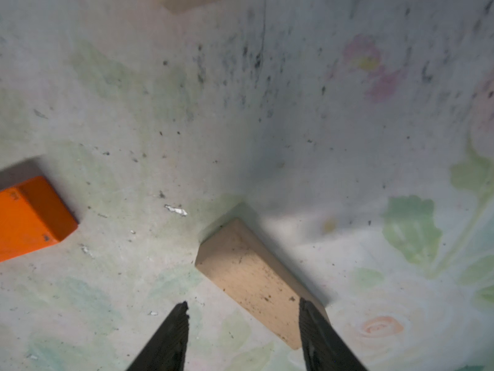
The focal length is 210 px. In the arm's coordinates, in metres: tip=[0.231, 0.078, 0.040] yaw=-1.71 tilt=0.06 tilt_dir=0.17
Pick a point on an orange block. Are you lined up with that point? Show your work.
Orange block: pixel (16, 222)
Where the gripper would land: (240, 286)
Gap right in the image ≈ -0.102 m
Gap up in the image ≈ 0.035 m
Image right, in the arm's axes = (cos(yaw), sin(yaw)) = (cos(-1.71), sin(-1.71)) = (-0.139, -0.990)
Image up, in the arm's axes = (-sin(yaw), cos(yaw)) = (0.990, -0.139)
Move = gap right × image right + gap up × image up = -0.102 × (-0.139, -0.990) + 0.035 × (0.990, -0.139) = (0.049, 0.096) m
Target = tip + move = (0.231, 0.078) + (0.049, 0.096) = (0.280, 0.174) m
Length of the move = √(0.049² + 0.096²) = 0.108 m
Lined up (within 0.02 m)? 0.108 ≥ 0.02, so no
